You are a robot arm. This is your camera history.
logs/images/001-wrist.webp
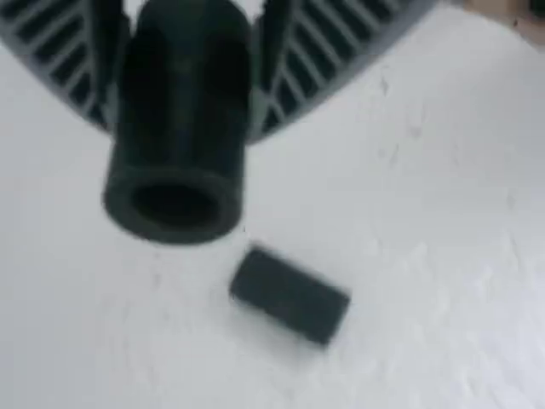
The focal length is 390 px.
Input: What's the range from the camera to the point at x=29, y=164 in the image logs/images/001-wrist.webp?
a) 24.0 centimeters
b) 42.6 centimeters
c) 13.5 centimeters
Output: a
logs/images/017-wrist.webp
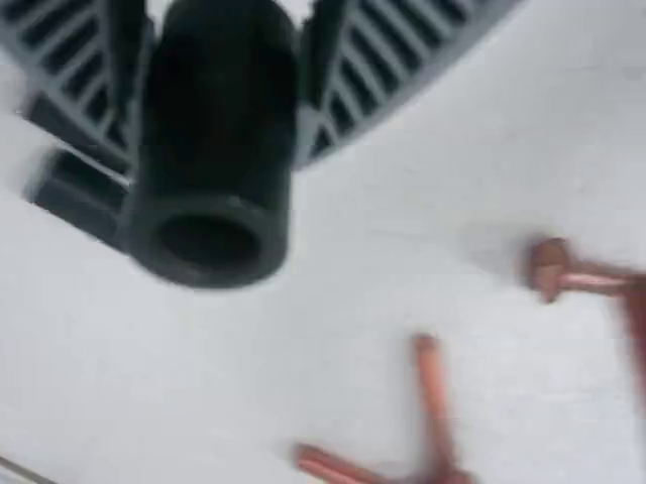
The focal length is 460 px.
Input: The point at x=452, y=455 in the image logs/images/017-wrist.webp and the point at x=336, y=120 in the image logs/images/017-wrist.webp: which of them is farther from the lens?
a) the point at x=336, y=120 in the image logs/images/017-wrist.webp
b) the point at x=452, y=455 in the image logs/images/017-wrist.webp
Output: b
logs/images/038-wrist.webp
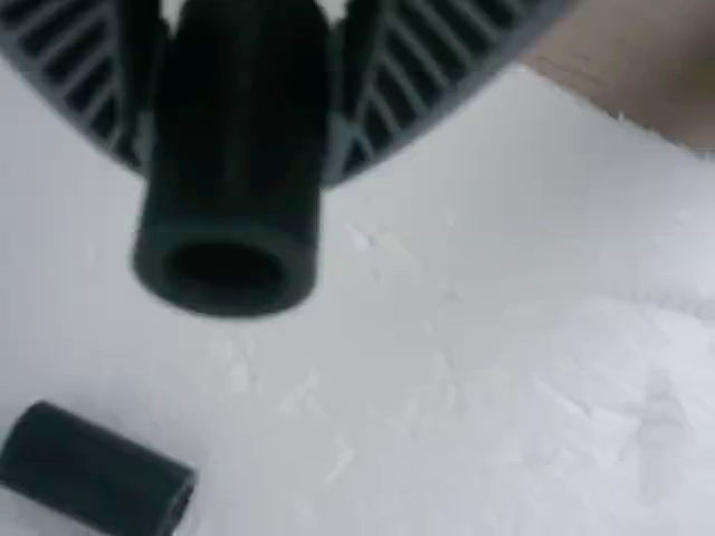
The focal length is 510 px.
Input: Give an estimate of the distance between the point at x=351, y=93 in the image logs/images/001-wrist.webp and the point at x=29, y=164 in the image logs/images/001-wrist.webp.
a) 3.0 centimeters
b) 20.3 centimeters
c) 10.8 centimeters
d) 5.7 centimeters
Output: b
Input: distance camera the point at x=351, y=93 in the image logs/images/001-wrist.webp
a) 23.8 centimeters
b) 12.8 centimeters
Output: a
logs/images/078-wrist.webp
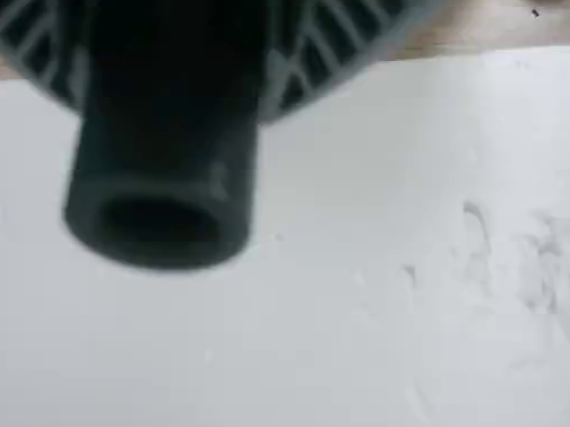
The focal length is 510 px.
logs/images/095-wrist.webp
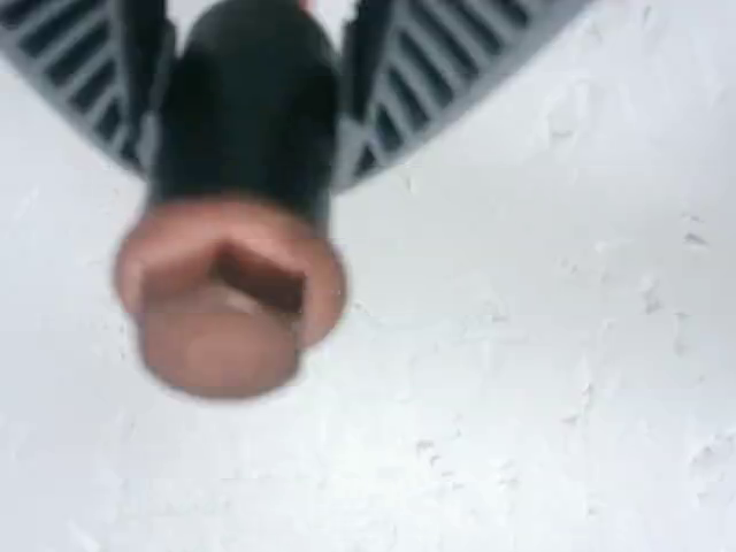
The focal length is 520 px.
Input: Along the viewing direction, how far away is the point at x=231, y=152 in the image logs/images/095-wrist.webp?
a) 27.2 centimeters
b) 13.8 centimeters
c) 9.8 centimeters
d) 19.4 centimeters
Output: c
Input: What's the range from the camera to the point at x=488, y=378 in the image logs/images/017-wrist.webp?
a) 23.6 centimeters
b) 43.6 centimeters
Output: a
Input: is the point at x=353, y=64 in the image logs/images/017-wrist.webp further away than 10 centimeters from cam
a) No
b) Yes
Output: a
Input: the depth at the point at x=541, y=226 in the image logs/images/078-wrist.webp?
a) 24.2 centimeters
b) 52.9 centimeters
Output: a
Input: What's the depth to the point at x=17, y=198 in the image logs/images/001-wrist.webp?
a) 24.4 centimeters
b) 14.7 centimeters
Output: a
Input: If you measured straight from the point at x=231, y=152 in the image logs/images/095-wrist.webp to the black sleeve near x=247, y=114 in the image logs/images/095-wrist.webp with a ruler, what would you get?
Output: 1.1 centimeters
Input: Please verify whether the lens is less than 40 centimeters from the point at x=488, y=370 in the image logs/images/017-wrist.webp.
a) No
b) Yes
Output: b
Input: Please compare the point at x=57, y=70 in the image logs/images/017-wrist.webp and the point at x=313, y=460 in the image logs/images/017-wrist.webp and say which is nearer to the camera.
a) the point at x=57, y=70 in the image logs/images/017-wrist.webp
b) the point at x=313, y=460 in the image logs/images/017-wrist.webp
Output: a
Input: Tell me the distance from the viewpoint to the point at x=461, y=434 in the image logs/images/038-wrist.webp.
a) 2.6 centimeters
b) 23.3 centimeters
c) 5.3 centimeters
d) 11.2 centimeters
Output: b
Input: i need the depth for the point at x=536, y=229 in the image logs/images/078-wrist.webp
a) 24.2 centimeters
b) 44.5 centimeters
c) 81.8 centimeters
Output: a
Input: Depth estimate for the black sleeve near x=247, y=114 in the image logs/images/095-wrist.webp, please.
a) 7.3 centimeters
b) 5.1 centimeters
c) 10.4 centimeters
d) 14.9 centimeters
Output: c
